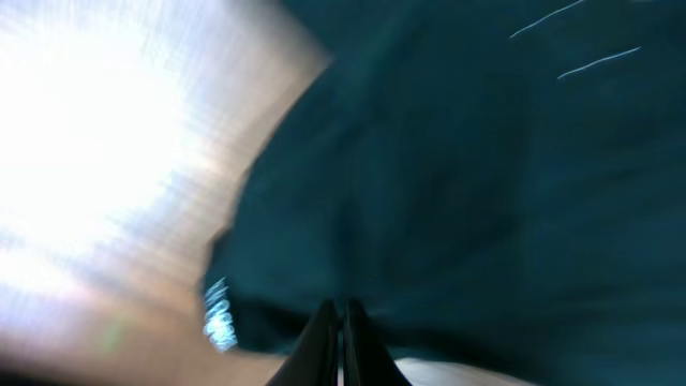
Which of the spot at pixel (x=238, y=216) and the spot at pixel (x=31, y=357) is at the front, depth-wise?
The spot at pixel (x=238, y=216).
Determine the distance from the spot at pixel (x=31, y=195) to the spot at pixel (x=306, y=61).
~15.9 centimetres.
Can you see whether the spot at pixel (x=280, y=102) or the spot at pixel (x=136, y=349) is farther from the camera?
The spot at pixel (x=136, y=349).
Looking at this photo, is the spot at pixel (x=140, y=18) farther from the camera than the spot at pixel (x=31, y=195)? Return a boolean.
False
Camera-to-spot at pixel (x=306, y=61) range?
~15.1 centimetres.
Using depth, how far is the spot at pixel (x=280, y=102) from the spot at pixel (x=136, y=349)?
~20.6 centimetres.
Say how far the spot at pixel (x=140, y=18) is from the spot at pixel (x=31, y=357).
~25.0 centimetres.
